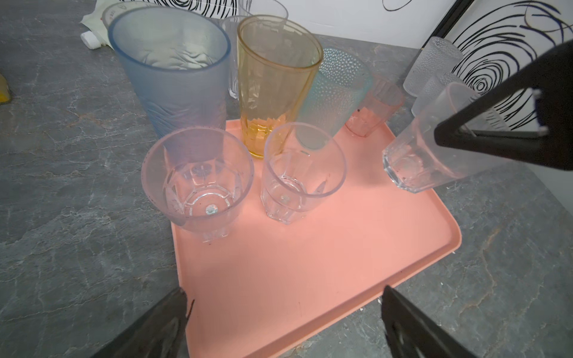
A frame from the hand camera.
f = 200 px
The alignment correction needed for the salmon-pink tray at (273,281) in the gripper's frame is 11 millimetres to the left and 101 millimetres down.
